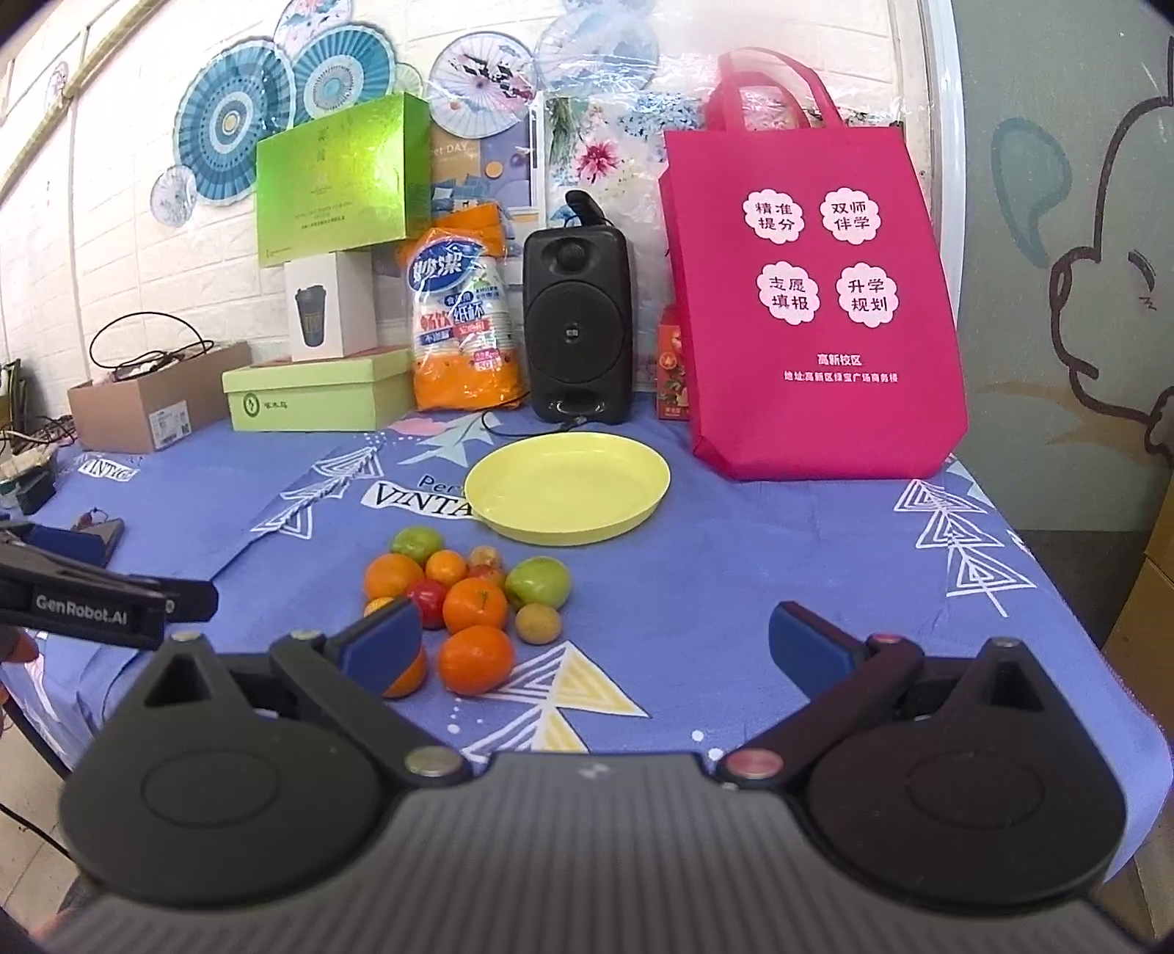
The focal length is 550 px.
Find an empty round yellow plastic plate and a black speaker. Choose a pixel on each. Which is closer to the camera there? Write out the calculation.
Empty round yellow plastic plate: at (569, 487), depth: about 50.7 cm
Black speaker: at (577, 323), depth: about 60.3 cm
Depths: 50.7 < 60.3
Closer to the camera: empty round yellow plastic plate
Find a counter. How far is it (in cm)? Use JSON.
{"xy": [771, 587], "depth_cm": 36.3}
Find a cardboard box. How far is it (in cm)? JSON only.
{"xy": [158, 403], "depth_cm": 62.9}
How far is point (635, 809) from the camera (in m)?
0.05
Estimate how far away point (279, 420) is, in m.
0.68
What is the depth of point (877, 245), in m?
0.50
